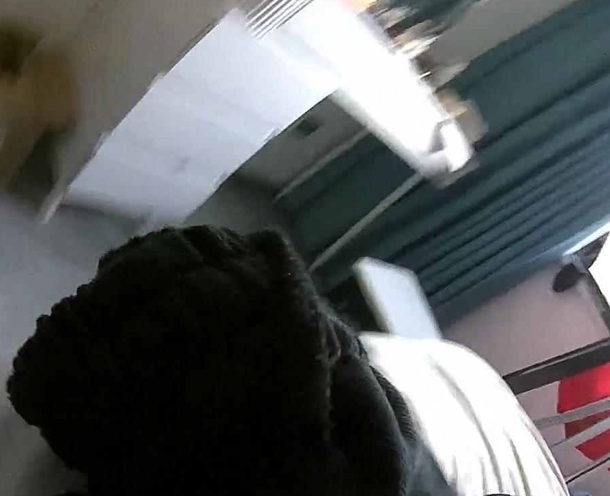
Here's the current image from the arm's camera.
Prompt: what is distance between the point at (145, 208) and the point at (511, 38)
Use meters. Just the number.
Response: 1.63

Prompt: For the log: distance between the point at (553, 278) and the point at (590, 175)? Use meters. Just the number.
Response: 0.43

Prompt: i need the depth for the point at (590, 175)
Use meters. Just the number.
Response: 1.69

Prompt: What's the z-distance of the point at (511, 38) from the camera? Use meters. Just the number.
Response: 1.90

